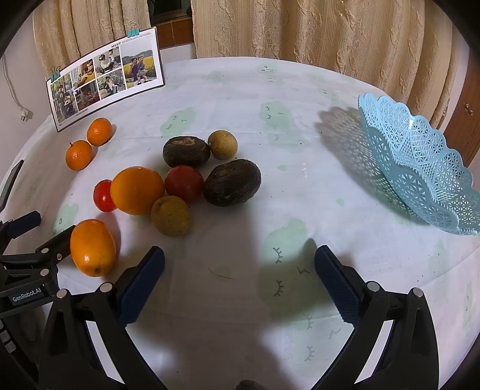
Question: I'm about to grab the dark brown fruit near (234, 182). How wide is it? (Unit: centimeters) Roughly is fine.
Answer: 4 cm

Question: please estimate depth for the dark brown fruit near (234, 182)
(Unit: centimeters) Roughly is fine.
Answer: 12 cm

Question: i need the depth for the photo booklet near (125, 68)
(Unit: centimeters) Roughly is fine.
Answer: 26 cm

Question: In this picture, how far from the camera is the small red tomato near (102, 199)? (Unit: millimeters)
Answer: 120 mm

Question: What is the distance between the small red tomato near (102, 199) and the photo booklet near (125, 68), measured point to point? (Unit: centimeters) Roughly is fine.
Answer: 32 cm

